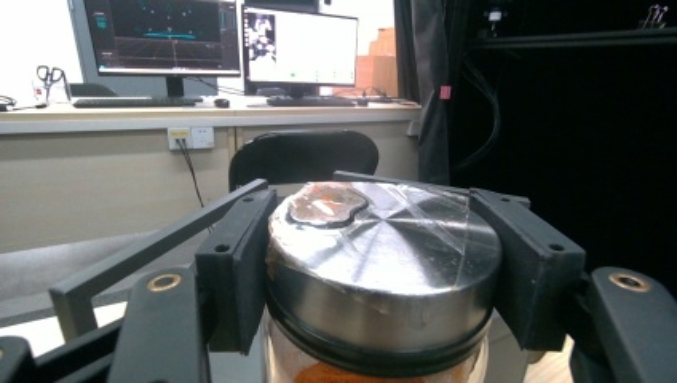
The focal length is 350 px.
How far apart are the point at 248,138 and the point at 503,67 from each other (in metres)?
1.135

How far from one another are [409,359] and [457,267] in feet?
0.068

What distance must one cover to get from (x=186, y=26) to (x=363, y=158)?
1117 mm

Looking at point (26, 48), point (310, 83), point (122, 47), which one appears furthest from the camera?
point (26, 48)

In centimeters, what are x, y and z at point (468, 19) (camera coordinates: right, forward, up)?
(55.2, 144.3, 72.0)

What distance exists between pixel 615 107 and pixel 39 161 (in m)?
2.008

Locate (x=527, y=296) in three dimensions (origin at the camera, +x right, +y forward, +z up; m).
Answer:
(0.040, 0.073, -0.022)

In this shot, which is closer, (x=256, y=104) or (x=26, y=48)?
(x=256, y=104)

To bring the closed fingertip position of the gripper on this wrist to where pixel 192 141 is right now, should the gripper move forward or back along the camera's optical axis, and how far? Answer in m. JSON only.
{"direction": "forward", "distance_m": 1.281}

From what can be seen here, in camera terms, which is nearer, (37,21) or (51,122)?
(51,122)

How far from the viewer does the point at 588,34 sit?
1100mm

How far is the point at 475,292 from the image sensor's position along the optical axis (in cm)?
6.9

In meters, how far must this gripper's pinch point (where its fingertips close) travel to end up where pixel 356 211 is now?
0.022

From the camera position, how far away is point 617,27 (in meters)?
1.129

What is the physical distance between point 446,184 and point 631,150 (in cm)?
68.0

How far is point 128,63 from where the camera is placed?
150.5cm

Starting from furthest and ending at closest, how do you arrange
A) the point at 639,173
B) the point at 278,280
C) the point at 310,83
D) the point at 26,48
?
the point at 26,48
the point at 310,83
the point at 639,173
the point at 278,280

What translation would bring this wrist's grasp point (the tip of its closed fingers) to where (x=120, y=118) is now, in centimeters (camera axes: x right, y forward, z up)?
(-80.6, 115.0, 27.3)

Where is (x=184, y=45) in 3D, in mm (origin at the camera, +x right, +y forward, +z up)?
(-703, 1585, 673)

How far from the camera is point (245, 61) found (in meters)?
1.683

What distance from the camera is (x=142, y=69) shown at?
5.042ft

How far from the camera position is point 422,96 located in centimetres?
160.4

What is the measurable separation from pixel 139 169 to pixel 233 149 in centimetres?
37.1

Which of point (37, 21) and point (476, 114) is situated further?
point (37, 21)

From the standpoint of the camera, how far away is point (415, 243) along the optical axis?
0.260ft

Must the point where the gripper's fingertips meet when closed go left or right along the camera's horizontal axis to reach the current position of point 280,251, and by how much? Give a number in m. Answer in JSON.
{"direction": "left", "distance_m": 0.023}

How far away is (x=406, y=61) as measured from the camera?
205.4 centimetres
